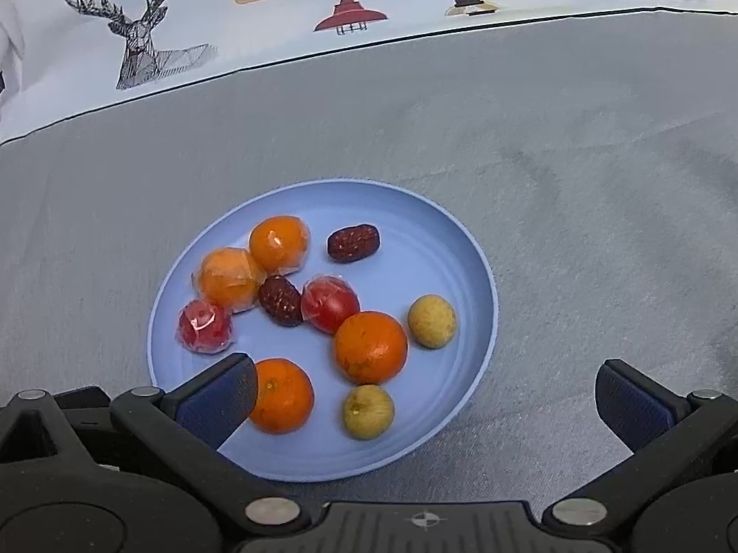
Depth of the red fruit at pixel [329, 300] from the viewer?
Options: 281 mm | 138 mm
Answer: 281 mm
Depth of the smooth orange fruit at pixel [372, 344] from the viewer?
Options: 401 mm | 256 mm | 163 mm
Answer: 256 mm
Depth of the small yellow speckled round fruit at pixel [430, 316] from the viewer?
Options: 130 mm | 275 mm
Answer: 275 mm
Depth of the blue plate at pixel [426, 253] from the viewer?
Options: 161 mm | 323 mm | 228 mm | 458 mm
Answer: 323 mm
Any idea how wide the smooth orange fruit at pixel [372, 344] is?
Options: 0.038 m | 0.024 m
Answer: 0.038 m
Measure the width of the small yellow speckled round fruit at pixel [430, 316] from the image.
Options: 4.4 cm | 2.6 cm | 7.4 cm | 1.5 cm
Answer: 2.6 cm
